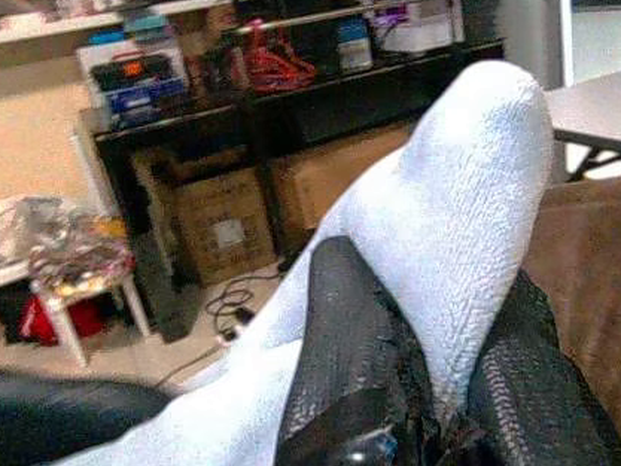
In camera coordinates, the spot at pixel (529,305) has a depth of 2.8 in.
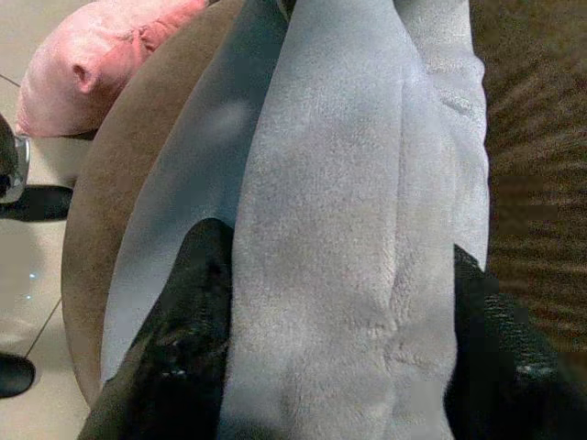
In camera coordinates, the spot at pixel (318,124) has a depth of 2.6 in.
